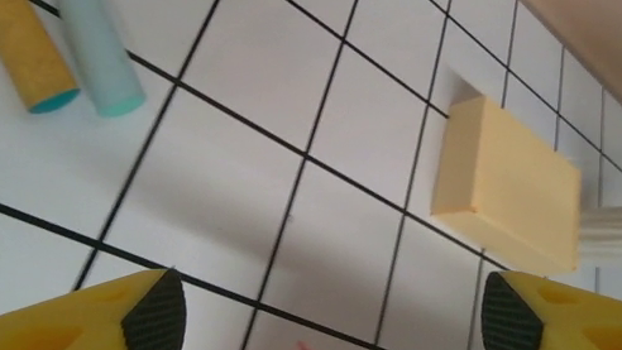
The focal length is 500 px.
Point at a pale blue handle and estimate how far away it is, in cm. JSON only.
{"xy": [110, 82], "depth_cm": 24.8}
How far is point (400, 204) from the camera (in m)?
0.387
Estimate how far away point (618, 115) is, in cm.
66.8
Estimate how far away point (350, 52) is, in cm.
38.9
